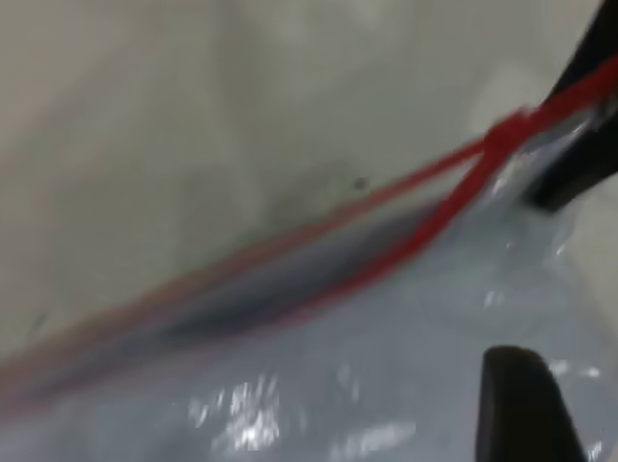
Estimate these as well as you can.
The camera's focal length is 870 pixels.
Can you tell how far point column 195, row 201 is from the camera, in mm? Around 327 millimeters.
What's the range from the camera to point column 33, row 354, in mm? Around 284 millimeters.
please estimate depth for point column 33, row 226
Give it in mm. Around 297 millimeters.
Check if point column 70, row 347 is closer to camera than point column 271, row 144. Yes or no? Yes.
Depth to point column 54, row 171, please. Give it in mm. Around 303 millimeters.
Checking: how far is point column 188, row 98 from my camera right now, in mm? Around 333 millimeters.
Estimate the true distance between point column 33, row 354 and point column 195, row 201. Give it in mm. Around 80 millimeters.
